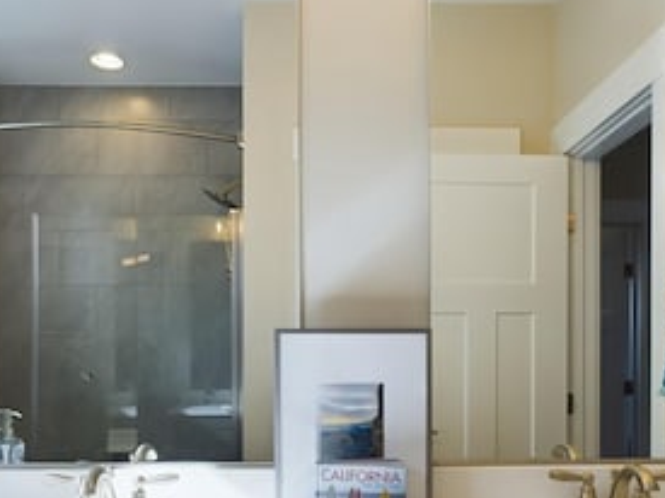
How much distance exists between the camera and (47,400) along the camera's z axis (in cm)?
148

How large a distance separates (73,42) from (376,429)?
95cm

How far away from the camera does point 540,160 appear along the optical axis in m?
1.57

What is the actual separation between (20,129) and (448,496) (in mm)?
1084

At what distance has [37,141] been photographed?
1554 mm

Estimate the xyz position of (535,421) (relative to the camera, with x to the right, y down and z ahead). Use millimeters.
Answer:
(396, 339, 1500)

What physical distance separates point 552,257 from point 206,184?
2.24ft

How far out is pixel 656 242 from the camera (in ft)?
5.07

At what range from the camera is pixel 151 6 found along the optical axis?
1.61 metres

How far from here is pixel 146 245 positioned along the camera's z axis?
4.99ft

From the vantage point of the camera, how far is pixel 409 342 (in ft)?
4.72

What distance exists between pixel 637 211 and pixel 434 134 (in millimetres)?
423

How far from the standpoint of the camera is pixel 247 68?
1.58 meters

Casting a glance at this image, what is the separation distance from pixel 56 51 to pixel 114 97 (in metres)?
0.14

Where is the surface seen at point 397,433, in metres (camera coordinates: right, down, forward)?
(0.12, 0.34, 1.42)

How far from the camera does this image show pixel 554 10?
1.61 meters

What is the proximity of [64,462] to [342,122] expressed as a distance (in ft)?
2.78

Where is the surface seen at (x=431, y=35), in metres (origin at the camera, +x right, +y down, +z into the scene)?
(0.19, -0.40, 1.58)
